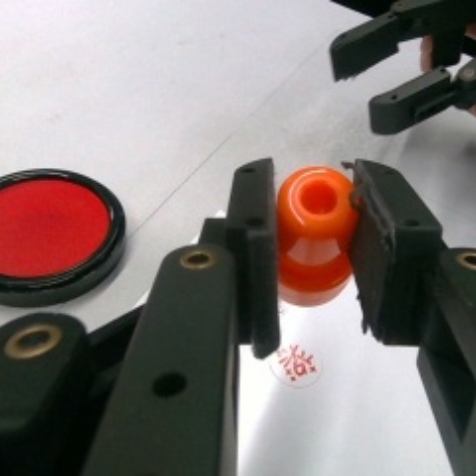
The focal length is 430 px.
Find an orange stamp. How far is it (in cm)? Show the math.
Position in the image: (316, 233)
Opposite edges: (318, 167), (318, 304)
Span in pixels = 304 - 167 = 137 px
Physical span ≈ 3.4 cm
Distance = focal length · physical span / span in pixels = 430 · 3.4 / 137 = 10.7 cm
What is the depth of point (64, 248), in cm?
17.9
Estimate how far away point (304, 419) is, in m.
0.168
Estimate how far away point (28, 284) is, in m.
0.165
